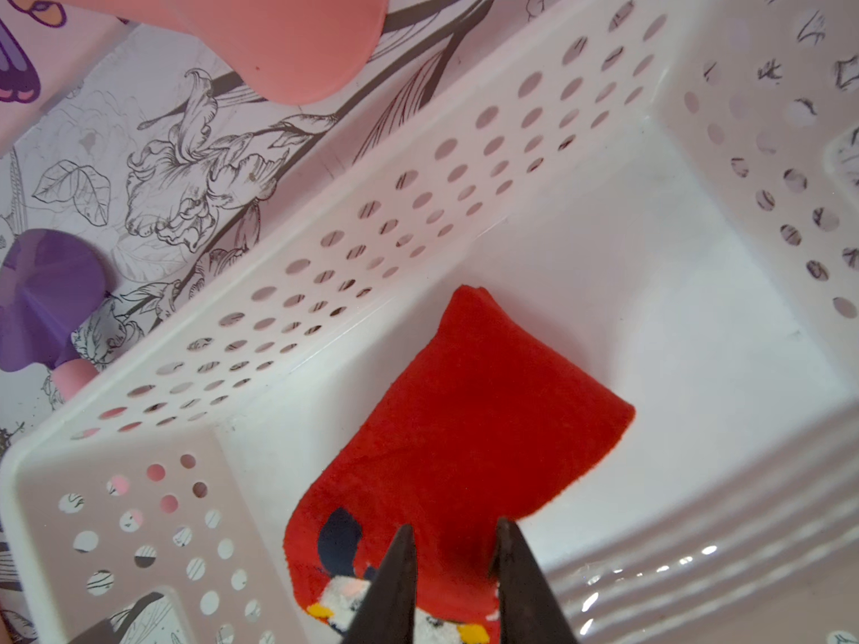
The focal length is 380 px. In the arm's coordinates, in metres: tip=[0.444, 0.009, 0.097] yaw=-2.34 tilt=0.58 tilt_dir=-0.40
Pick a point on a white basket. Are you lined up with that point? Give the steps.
White basket: at (579, 148)
Going straight down, the gripper lands at: (457, 547)
Gap right in the picture ≈ 0.037 m
Gap up in the picture ≈ 0.130 m
Picture right, in the arm's axes = (cos(yaw), sin(yaw)) = (cos(-2.34), sin(-2.34)) = (-0.696, -0.718)
Picture up, in the arm's axes = (-sin(yaw), cos(yaw)) = (0.718, -0.696)
Move = gap right · picture right + gap up · picture up = 0.037 · (-0.696, -0.718) + 0.130 · (0.718, -0.696) = (0.068, -0.117) m
Target = tip + move = (0.444, 0.009) + (0.068, -0.117) = (0.512, -0.108) m
Distance to move = √(0.068² + (-0.117)²) = 0.135 m
Lined up (within 0.02 m)? 0.135 ≥ 0.02, so no
